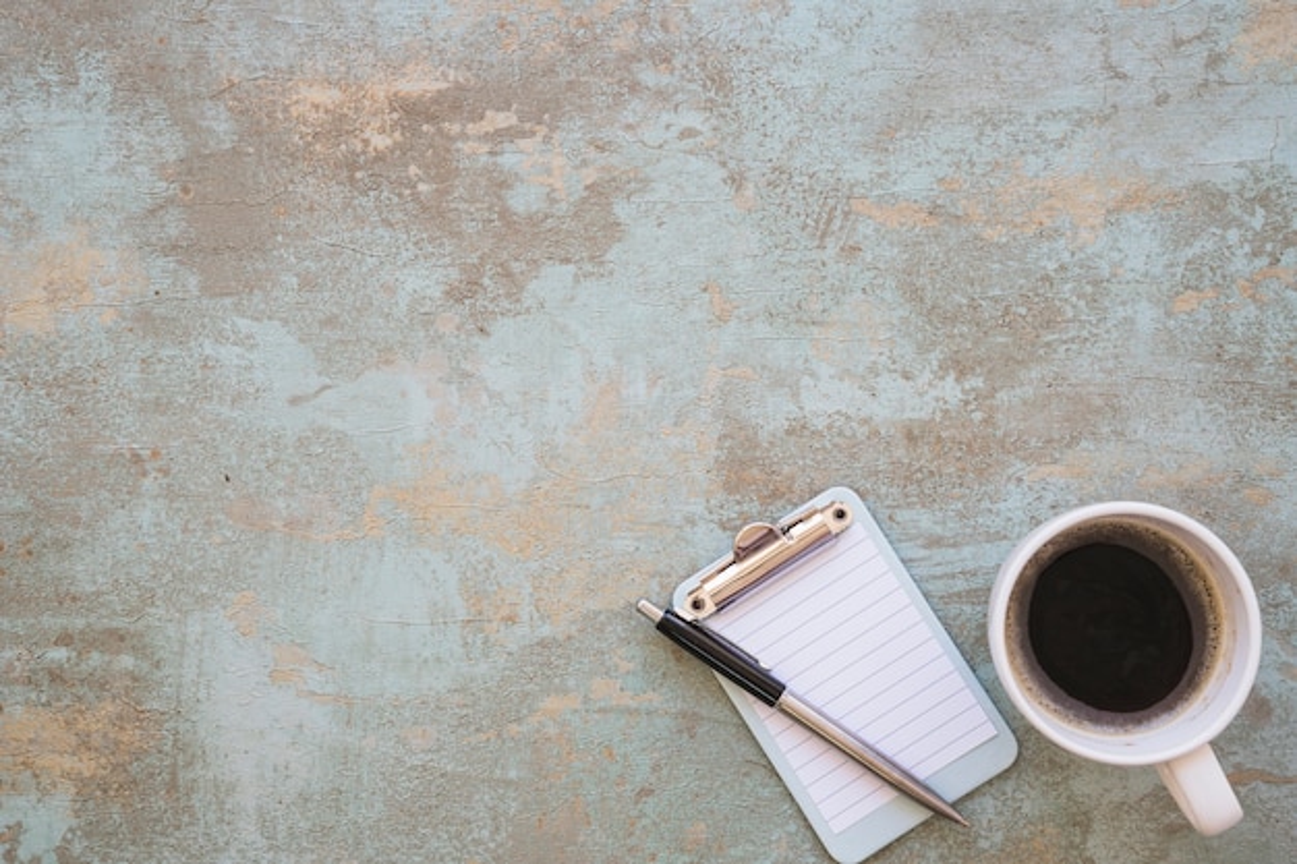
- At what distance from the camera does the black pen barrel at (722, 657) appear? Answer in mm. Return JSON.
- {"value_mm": 633}
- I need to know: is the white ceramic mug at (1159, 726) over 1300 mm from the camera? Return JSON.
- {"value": false}
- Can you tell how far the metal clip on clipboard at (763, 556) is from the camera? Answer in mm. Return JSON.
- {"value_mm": 633}
